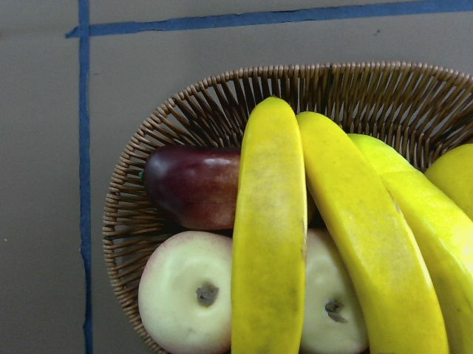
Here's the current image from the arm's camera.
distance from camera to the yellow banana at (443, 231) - 7 inches
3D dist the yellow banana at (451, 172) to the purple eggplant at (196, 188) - 6 inches
